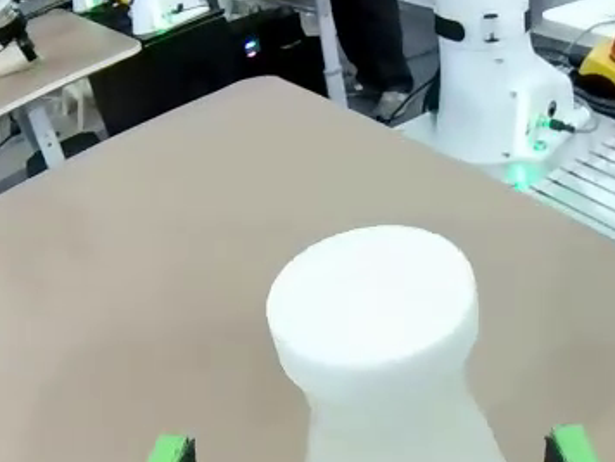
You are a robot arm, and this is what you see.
At what distance from the camera does the spot at pixel [367, 80] appear (mm)? Tell me briefly.
From the viewpoint of this photo, the spot at pixel [367, 80] is 2671 mm away.

Does the spot at pixel [102, 163] fall at a range of less than 300 mm from the camera?
No.

Can you tell if the spot at pixel [593, 0] is closer to the camera than the spot at pixel [71, 338]?
No.

Find the depth of the spot at pixel [517, 397]. I need it in mm. Tell me briefly.
Seen from the camera, the spot at pixel [517, 397] lies at a depth of 311 mm.

Judge whether the spot at pixel [254, 410] lies more than 400 mm away from the camera.
No.

Where along the depth axis is the spot at pixel [278, 378], counting from the camera (mm)? Tell me briefly.
The distance between the lens and the spot at pixel [278, 378] is 359 mm.

